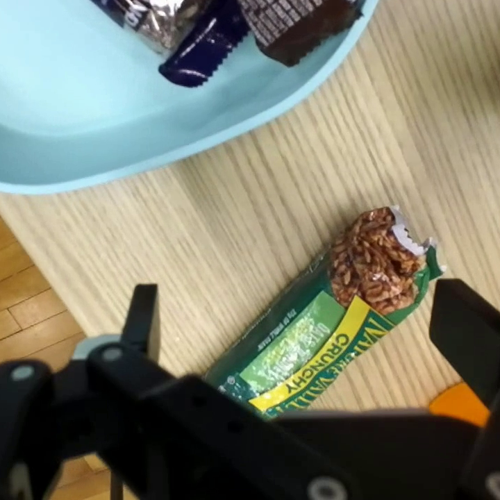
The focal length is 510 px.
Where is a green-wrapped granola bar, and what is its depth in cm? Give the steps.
Location: (324, 326)
Edge pixels: (292, 282), (363, 352)
Apparent size = √((363 - 292)² + (352 - 282)²) = 100 px
Real size ≈ 4.1 cm
Depth = focal length · real size / apparent size = 510 · 4.1 / 100 = 20.9 cm
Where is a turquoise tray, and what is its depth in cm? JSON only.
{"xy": [29, 153], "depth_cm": 20.3}
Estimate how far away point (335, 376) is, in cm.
21.8
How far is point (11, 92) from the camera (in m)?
0.20
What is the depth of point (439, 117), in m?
0.20
